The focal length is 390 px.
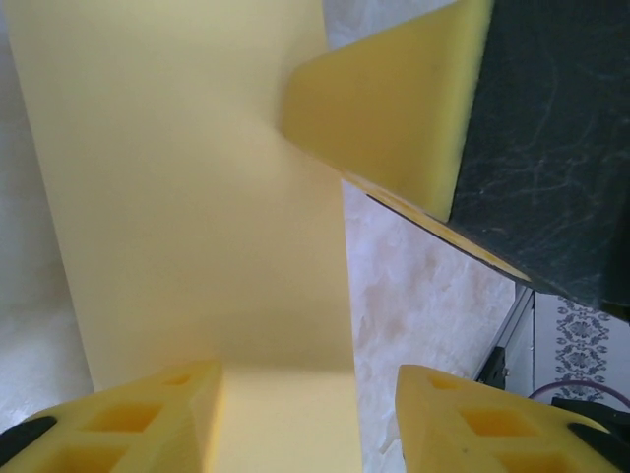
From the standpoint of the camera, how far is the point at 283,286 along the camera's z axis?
0.313 feet

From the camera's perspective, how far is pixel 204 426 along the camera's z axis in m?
0.078

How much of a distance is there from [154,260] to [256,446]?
0.057 metres

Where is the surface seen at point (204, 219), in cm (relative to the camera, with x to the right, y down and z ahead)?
(-2.4, -0.5, 8.8)

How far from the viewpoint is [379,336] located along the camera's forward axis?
258mm

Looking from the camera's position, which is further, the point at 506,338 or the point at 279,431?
the point at 506,338

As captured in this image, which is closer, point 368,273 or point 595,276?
point 595,276

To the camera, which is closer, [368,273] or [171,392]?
[171,392]

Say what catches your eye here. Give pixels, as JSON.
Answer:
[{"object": "paper", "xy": [176, 197]}]

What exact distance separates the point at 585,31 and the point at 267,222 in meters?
0.066

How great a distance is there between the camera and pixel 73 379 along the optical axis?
0.116 m

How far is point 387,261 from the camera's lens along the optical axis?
0.845 ft

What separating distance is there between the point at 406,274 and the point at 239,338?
0.668 feet

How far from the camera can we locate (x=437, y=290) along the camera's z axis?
12.94 inches

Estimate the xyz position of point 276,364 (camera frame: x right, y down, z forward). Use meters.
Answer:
(-0.008, 0.032, 0.100)

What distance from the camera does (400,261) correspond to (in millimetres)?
272

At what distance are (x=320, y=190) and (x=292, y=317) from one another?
3.3 centimetres

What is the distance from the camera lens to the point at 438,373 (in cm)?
8.5
